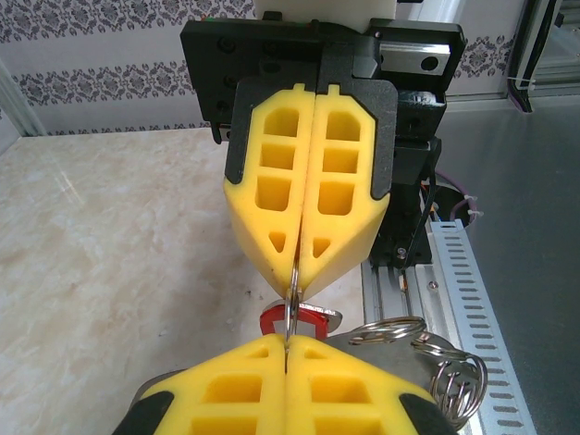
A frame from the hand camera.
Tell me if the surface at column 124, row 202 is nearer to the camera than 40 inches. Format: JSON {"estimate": true}
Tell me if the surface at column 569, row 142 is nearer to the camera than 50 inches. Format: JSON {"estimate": true}
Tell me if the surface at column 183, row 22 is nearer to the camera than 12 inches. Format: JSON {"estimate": false}
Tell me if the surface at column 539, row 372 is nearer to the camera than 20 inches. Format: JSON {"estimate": true}
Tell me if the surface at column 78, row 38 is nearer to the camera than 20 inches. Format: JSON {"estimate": false}
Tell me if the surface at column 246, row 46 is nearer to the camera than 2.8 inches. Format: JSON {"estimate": false}
